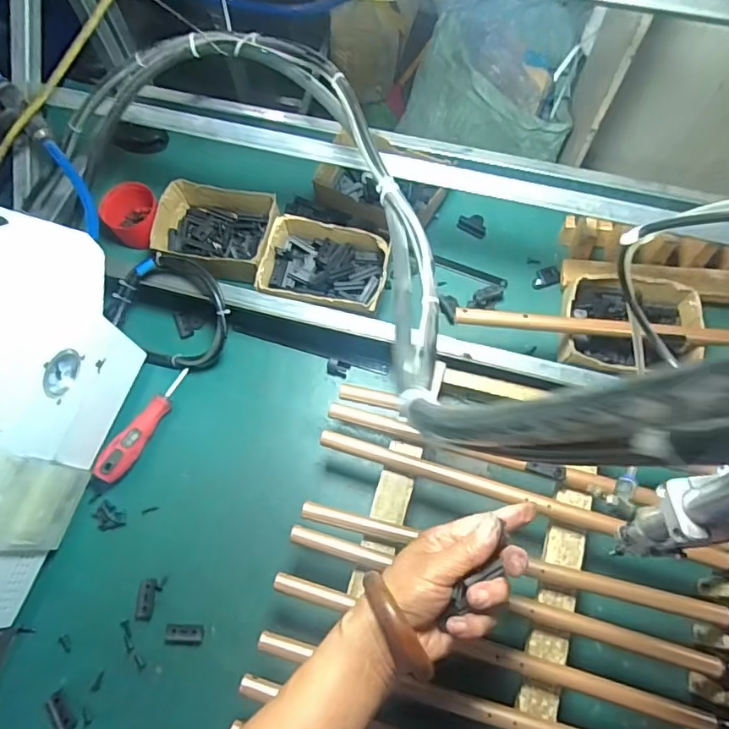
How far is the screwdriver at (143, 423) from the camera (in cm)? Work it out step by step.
Opposite edges: (188, 369), (94, 479)
True span parallel to the image plane ≈ 15.8 cm
Apparent span = √((188 − 94)² + (479 − 369)²) = 145 px
Focal length ≈ 550 px
Depth = focal length × true span / apparent span = 550 × 15.8 / 145 = 59.9 cm
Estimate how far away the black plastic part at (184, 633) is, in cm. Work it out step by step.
Opposite edges: (164, 634), (203, 635)
True span parallel to the image plane ≈ 3.8 cm
Apparent span = √((203 − 164)² + (635 − 634)²) = 39 px
Depth = focal length × true span / apparent span = 550 × 3.8 / 39 = 53.6 cm
